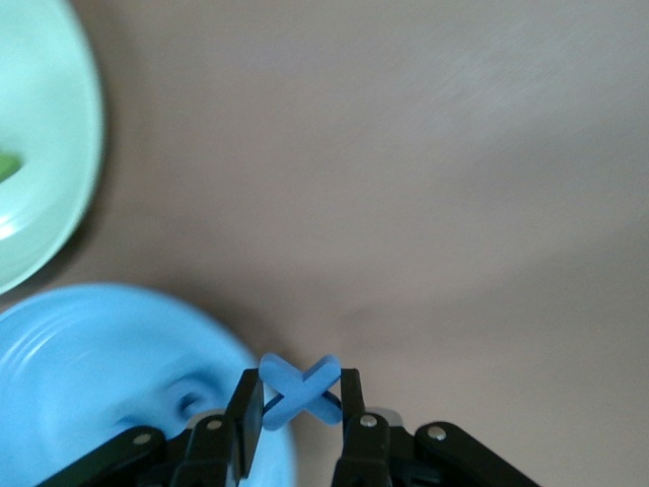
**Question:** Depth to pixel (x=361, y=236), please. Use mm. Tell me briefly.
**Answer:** From the lens, pixel (x=361, y=236) is about 221 millimeters away.

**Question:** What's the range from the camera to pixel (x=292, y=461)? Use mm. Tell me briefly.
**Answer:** Pixel (x=292, y=461) is at a depth of 235 millimeters.

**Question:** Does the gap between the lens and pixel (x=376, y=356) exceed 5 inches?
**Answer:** Yes

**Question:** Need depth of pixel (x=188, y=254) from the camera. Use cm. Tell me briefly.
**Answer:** Pixel (x=188, y=254) is at a depth of 22.6 centimeters.

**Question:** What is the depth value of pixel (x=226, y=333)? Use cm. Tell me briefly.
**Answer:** The z-distance from the camera to pixel (x=226, y=333) is 22.9 centimeters.

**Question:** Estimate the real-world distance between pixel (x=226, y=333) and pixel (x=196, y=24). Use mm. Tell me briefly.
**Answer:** The actual distance between pixel (x=226, y=333) and pixel (x=196, y=24) is close to 173 millimeters.

